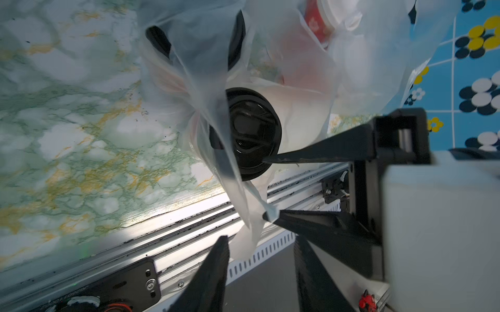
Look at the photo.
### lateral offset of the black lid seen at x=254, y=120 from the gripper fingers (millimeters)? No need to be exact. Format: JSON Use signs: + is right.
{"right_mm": -3}

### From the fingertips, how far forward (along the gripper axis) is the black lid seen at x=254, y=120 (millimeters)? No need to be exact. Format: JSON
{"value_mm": 99}

